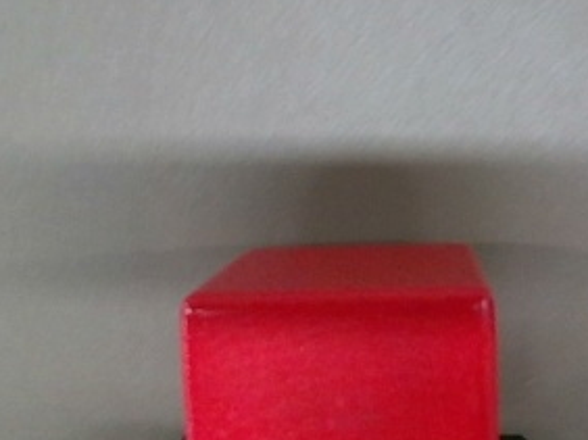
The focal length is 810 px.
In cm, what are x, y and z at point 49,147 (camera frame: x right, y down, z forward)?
(-5.3, -1.6, 18.6)

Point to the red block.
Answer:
(336, 393)

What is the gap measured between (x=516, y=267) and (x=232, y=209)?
0.211ft

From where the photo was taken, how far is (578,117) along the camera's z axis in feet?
0.557

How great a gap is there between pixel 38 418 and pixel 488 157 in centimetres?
11.7

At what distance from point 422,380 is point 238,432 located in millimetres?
30

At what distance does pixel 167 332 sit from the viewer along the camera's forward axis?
18.7cm

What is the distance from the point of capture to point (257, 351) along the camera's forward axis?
0.131 metres

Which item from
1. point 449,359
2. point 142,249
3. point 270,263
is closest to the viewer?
point 449,359

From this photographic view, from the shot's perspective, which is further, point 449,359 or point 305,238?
point 305,238

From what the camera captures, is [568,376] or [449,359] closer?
[449,359]

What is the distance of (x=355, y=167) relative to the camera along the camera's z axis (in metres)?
0.178

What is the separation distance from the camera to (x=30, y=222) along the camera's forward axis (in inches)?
7.43

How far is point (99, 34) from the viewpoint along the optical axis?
0.597 feet

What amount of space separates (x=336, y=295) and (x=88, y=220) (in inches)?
3.06

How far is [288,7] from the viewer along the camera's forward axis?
0.576 feet

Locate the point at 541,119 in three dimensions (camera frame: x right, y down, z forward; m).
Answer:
(0.054, -0.022, 0.171)

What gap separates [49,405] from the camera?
193 mm
